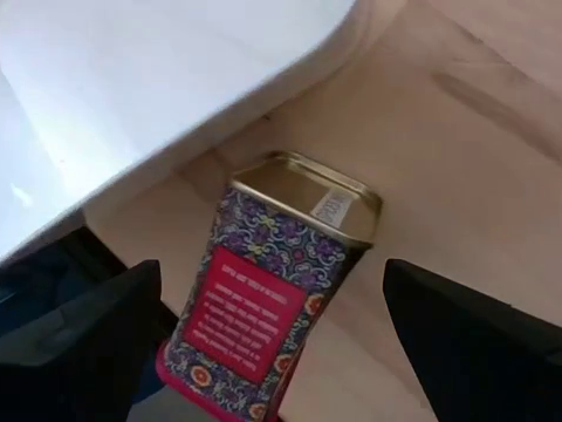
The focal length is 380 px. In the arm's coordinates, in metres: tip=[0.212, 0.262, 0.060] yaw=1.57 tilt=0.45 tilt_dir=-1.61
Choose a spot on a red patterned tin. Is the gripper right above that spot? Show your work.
Red patterned tin: at (268, 294)
Spot straight below the gripper: (281, 277)
Error right in the image ~ -0.002 m
Error up in the image ~ -0.005 m
Image right, in the arm's axes = (cos(yaw), sin(yaw)) = (cos(1.57), sin(1.57)) = (0.001, 1.000)
Image up, in the arm's axes = (-sin(yaw), cos(yaw)) = (-1.000, 0.001)
Move = error right * image right + error up * image up = -0.002 * (0.001, 1.000) + (-0.005) * (-1.000, 0.001) = (0.005, -0.002) m
Target = tip + move = (0.212, 0.262) + (0.005, -0.002) = (0.217, 0.260) m
Distance to move = sqrt(0.005**2 + (-0.002)**2) = 0.005 m
Lined up (within 0.02 m)? 0.005 < 0.02, so yes
